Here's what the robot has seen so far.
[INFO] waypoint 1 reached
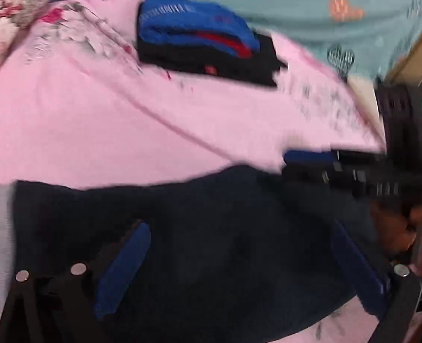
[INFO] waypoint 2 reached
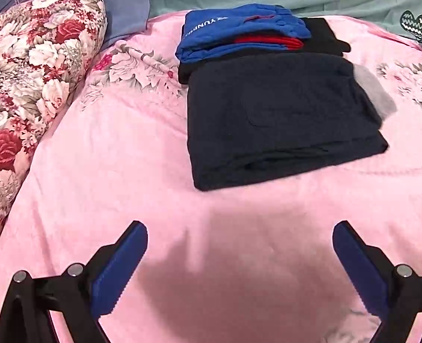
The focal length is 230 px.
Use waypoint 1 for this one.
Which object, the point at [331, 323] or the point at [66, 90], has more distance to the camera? The point at [66, 90].
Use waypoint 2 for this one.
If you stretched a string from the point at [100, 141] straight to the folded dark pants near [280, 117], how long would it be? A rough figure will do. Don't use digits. Twenty-three centimetres.
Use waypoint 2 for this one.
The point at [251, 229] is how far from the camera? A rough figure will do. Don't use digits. Nineteen centimetres.
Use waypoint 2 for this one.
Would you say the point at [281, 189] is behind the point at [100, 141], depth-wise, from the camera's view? No.
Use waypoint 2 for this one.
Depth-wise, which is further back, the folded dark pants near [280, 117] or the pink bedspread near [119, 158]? The pink bedspread.
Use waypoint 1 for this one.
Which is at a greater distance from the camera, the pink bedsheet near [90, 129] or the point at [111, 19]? The point at [111, 19].
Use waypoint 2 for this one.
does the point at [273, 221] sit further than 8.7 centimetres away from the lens Yes.
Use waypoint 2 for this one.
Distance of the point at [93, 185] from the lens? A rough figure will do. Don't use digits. Twenty-four centimetres.
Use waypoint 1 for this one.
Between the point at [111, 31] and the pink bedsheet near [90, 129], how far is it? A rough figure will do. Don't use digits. Twenty-two centimetres.
